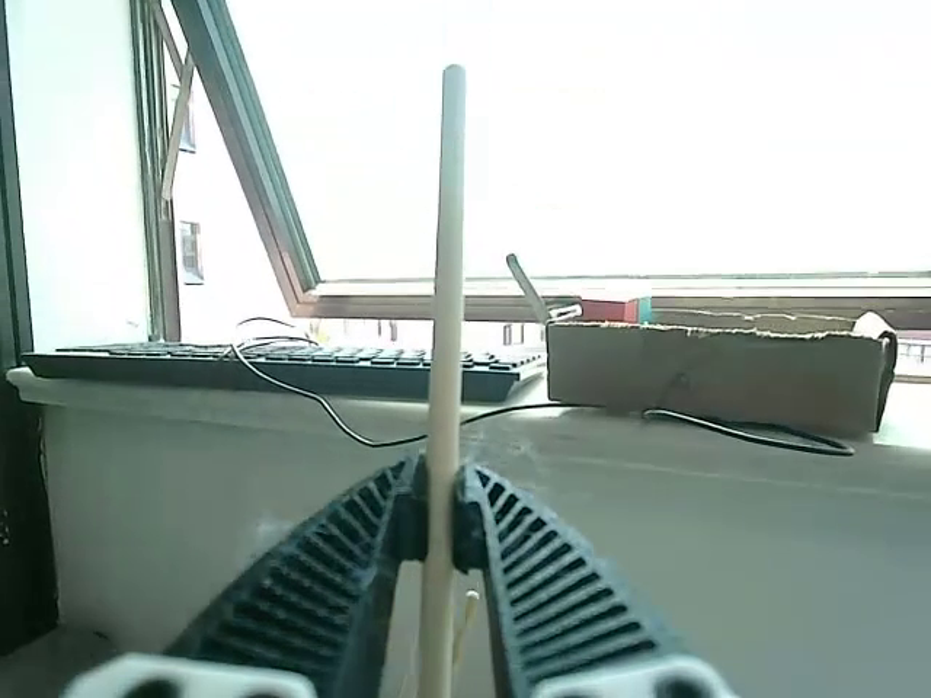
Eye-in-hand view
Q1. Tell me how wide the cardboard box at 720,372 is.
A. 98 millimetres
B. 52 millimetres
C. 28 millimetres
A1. B. 52 millimetres

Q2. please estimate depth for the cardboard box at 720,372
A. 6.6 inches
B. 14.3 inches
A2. B. 14.3 inches

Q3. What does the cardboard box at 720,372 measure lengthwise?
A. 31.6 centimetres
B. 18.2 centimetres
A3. B. 18.2 centimetres

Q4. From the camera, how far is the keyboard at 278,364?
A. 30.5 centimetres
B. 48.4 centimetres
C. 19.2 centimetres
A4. B. 48.4 centimetres

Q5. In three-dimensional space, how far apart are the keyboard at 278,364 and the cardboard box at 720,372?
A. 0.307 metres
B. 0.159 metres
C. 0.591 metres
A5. A. 0.307 metres

